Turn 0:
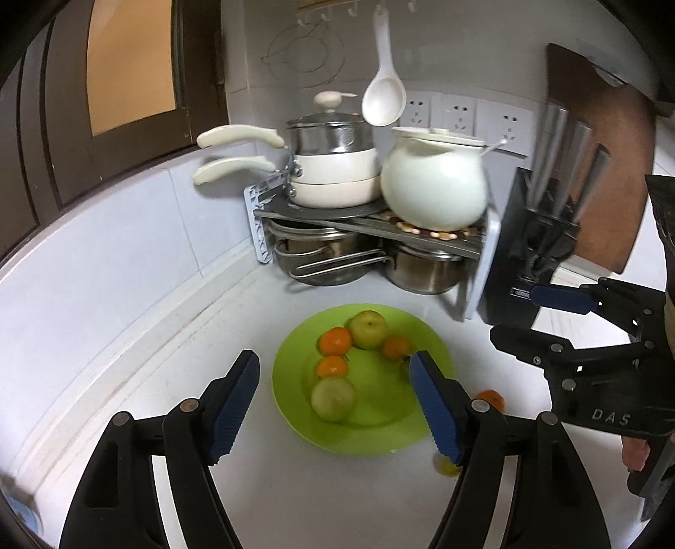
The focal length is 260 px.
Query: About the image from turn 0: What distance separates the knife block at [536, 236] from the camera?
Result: Approximately 9.5 inches.
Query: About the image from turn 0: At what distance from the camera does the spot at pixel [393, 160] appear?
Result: The spot at pixel [393, 160] sits about 11.7 inches away.
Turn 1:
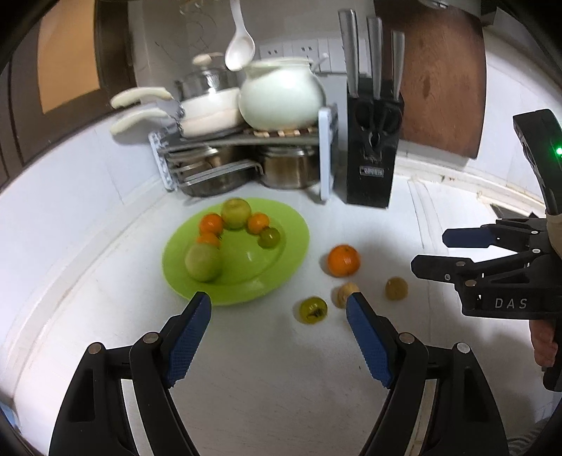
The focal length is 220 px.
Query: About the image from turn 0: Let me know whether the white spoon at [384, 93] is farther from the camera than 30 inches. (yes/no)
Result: No.
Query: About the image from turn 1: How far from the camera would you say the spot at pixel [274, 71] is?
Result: 10.2 inches.
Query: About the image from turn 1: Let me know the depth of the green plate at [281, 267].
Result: It's roughly 10.5 inches from the lens.
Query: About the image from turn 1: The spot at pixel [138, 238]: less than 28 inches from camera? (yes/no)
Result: Yes.
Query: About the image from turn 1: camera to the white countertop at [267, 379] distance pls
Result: 6.9 inches, roughly.
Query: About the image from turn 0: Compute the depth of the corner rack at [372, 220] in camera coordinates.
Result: Close to 14.5 inches.
